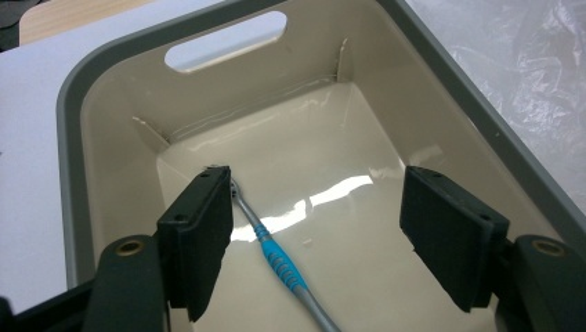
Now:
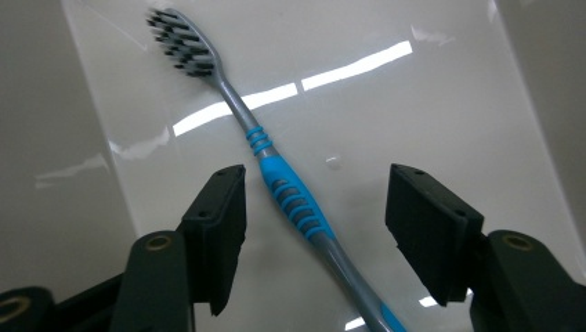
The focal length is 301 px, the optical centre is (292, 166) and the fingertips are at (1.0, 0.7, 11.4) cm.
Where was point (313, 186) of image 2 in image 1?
[295, 258]
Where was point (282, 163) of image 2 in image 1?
[274, 243]
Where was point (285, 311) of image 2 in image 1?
out of view
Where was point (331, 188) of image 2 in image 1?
[306, 259]
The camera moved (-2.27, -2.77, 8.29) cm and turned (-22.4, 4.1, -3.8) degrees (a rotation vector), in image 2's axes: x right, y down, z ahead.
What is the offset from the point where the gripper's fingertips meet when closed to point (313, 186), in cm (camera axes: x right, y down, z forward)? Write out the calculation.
In image 1: (295, 258)
Lens distortion: small
Corrected for the turn = (295, 258) rotated by (22.4, -4.1, 3.8) degrees = (271, 137)
Disparity in y = 137 - 186 = -49 px
Pixels from centre = 137 - 166 = -29 px
Depth = (focal length * move down - pixels from centre * move ahead) / disparity = (301 * (-2.77) - (-29) * 8.29) / (-49) = (-833.77 - (-240.41)) / (-49) = -593.36 / (-49) = 12.1 cm
Right of the camera = (x - centre x) * depth / focal length = (313 - 292) * 12.1 / 301 = 0.8 cm
Down from the camera = (y - centre y) * depth / focal length = (186 - 166) * 12.1 / 301 = 0.8 cm
From the fingertips = (right, down, depth) - fingertips = (0.8, 0.8, 12.1) - (1.0, 0.7, 11.4) = (-0.2, 0.1, 0.7) cm
Between the fingers? maybe
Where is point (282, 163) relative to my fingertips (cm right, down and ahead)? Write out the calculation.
In image 1: (274, 243)
Lens distortion: small
Corrected for the turn = (274, 243) rotated by (22.4, -4.1, 3.8) degrees = (252, 122)
Disparity in y = 122 - 163 = -41 px
Pixels from centre = 122 - 166 = -44 px
Depth = (focal length * move down - pixels from centre * move ahead) / disparity = (301 * (-2.77) - (-44) * 8.29) / (-41) = (-833.77 - (-364.76)) / (-41) = -469.01 / (-41) = 11.4 cm
Right of the camera = (x - centre x) * depth / focal length = (282 - 292) * 11.4 / 301 = -0.4 cm
Down from the camera = (y - centre y) * depth / focal length = (163 - 166) * 11.4 / 301 = -0.1 cm
From the fingertips = (right, down, depth) - fingertips = (-0.4, -0.1, 11.4) - (1.0, 0.7, 11.4) = (-1.4, -0.8, 0.0) cm
Between the fingers? yes
